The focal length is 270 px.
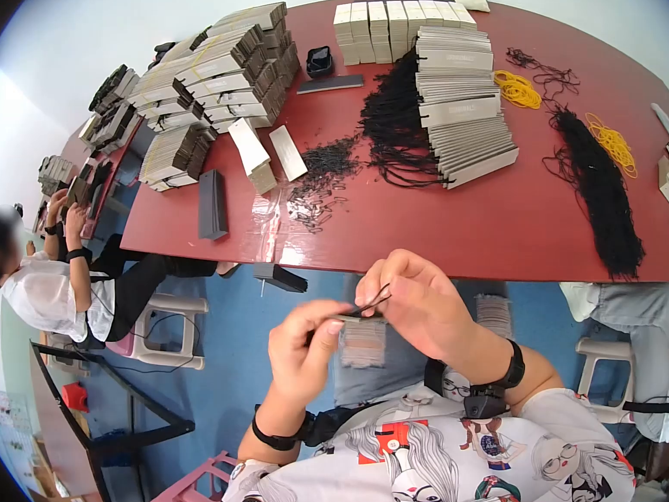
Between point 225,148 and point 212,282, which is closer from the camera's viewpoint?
point 225,148

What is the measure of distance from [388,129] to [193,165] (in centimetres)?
35.0

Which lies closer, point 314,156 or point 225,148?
point 314,156

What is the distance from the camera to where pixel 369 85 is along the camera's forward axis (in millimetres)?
421

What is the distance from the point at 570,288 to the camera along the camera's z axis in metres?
0.742

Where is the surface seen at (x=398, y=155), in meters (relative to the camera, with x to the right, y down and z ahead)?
(0.090, -0.136, 0.355)

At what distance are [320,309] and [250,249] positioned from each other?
19.2 centimetres

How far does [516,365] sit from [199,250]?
47.8cm

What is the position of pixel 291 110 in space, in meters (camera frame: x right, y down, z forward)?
(-0.084, -0.261, 0.443)

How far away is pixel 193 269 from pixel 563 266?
1.178 metres

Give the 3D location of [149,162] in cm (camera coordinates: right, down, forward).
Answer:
(-36.3, -16.8, 40.4)

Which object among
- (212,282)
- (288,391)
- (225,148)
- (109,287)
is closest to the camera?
(288,391)

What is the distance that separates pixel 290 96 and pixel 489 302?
0.595 m

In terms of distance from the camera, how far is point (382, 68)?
0.437 meters

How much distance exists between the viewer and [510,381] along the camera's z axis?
9.16 inches

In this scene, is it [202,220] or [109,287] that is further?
[109,287]

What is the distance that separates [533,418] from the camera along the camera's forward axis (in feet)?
0.632

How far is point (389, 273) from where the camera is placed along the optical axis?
0.200m

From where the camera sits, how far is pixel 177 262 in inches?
34.41

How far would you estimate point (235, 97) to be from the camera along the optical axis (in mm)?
365

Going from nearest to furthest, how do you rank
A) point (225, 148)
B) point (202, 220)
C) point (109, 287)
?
1. point (202, 220)
2. point (225, 148)
3. point (109, 287)

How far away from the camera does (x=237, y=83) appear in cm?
32.9

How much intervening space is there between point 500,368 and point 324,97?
0.505 metres
